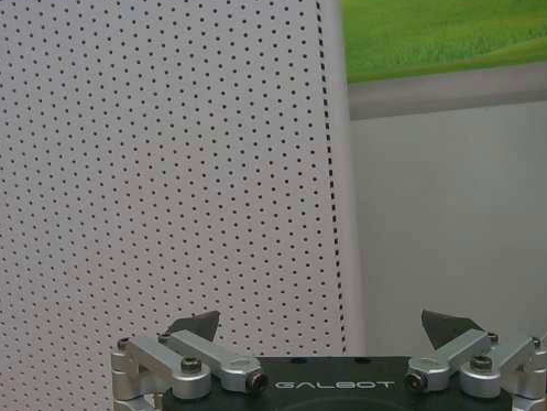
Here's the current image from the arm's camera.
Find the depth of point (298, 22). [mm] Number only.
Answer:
502
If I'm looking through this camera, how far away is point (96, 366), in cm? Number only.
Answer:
58.3
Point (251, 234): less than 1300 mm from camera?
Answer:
Yes.
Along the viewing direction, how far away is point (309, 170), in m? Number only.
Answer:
0.512
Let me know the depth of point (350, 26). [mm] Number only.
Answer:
968
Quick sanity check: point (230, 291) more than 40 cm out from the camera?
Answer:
Yes.
